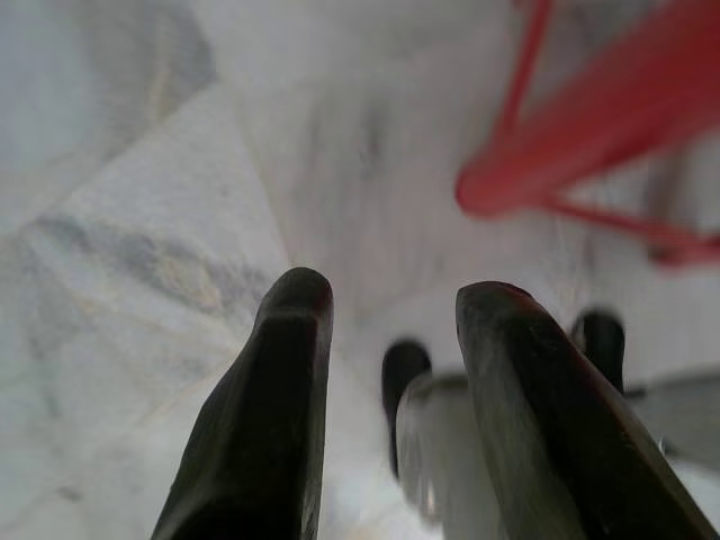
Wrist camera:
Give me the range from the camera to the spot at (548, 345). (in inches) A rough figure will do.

Around 3 inches

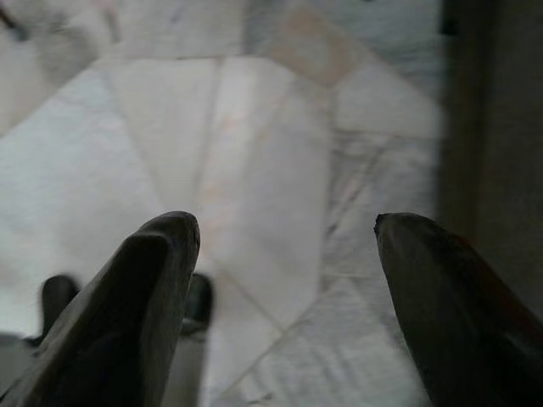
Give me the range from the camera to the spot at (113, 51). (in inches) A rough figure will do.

Around 26 inches

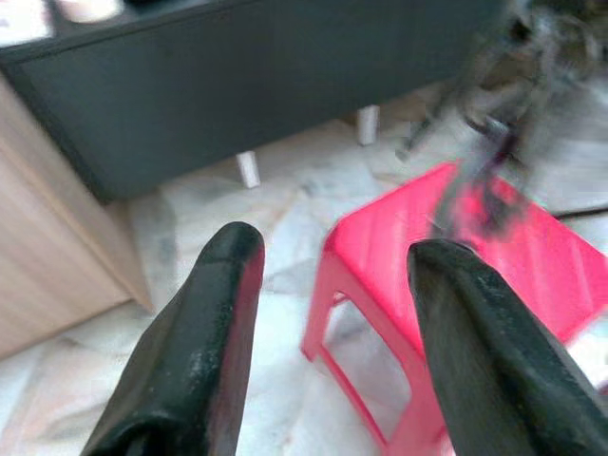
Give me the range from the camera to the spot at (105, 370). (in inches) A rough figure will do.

Around 32 inches

